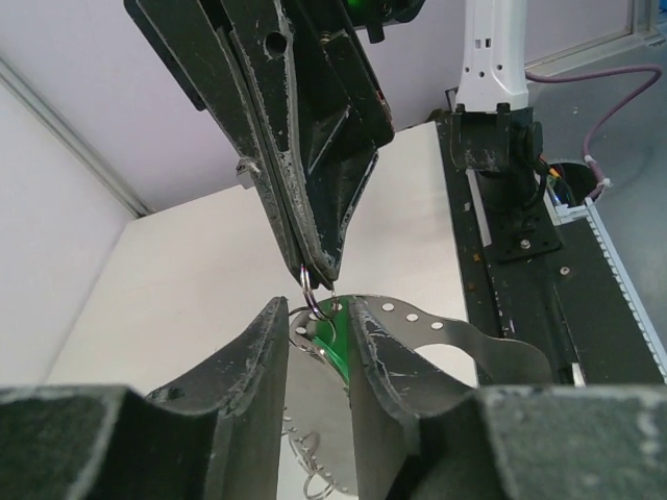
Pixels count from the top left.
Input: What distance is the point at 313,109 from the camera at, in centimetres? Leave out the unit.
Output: 18.3
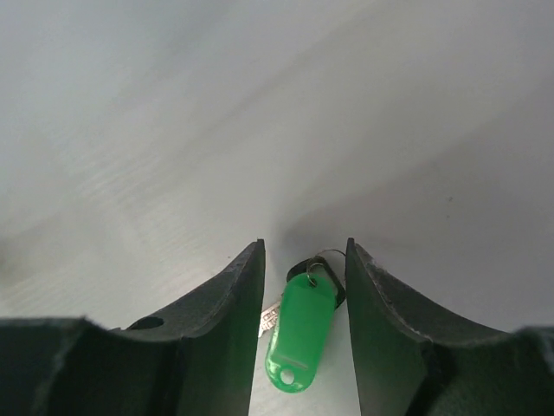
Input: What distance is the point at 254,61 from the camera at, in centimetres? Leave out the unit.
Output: 17.1
